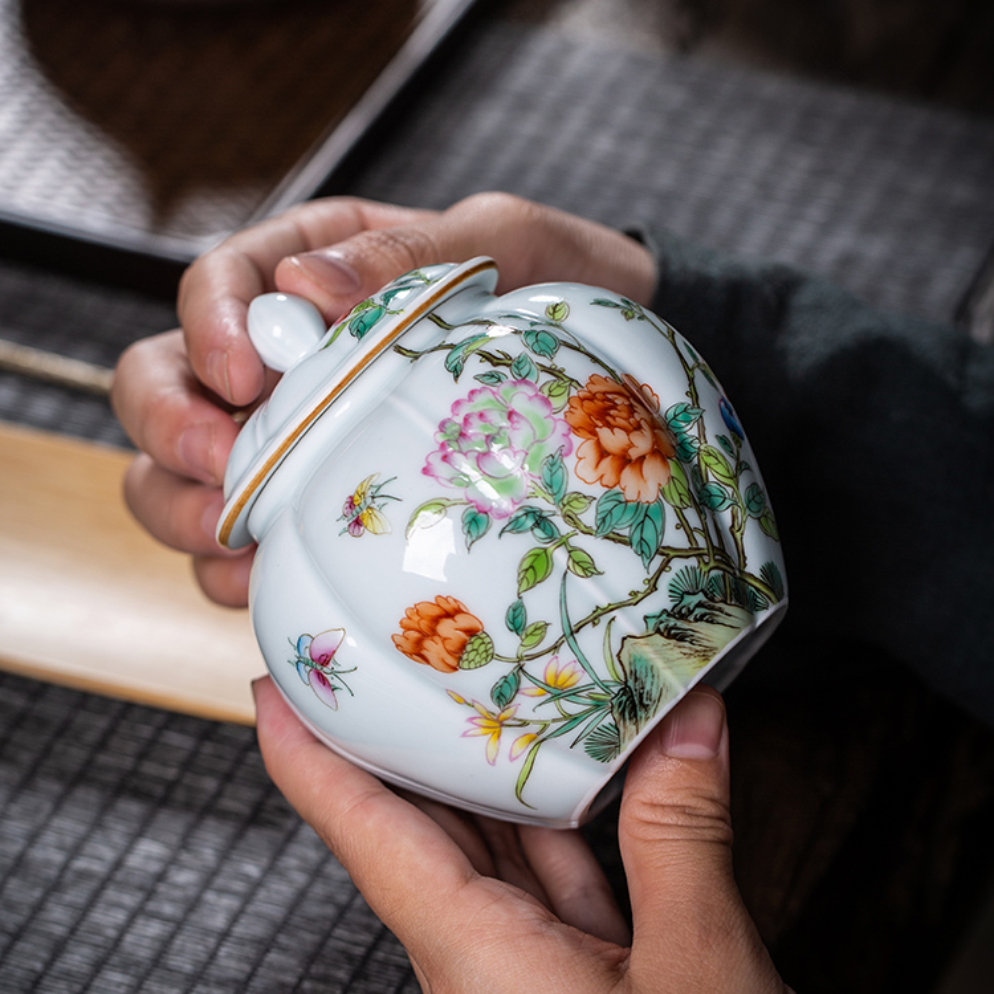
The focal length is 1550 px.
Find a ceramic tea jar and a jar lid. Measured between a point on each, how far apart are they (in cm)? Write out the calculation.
Ceramic tea jar: at (497, 533), depth ≈ 27.1 cm
Jar lid: at (331, 381), depth ≈ 28.4 cm
Difference across the image ≈ 4.1 cm
Depth difference = 28.4 − 27.1 = 1.3 cm
Distance = √(difference across the image² + depth difference²) = √(4.1² + 1.3²) = 4.3 cm
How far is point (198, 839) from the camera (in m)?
0.366
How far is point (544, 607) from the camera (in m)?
0.271
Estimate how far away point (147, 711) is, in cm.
39.4
